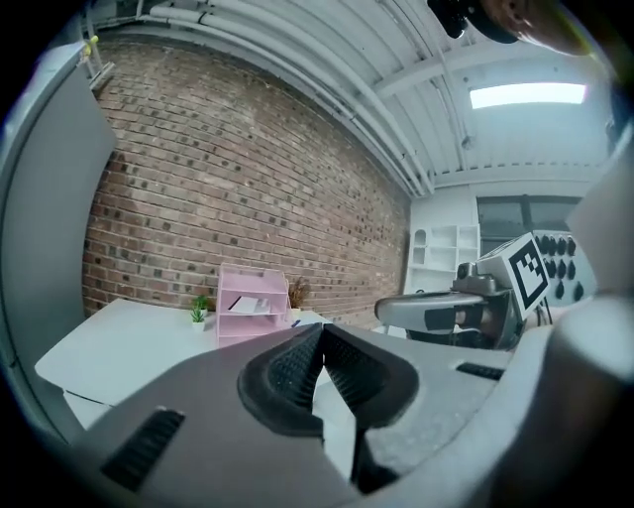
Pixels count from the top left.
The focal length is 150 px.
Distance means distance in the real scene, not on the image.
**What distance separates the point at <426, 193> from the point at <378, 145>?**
approximately 4.5 feet

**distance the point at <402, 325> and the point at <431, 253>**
approximately 7.8 feet

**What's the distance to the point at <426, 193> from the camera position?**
approximately 6.9 feet

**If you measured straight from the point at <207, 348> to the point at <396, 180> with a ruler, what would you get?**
approximately 8.9 feet

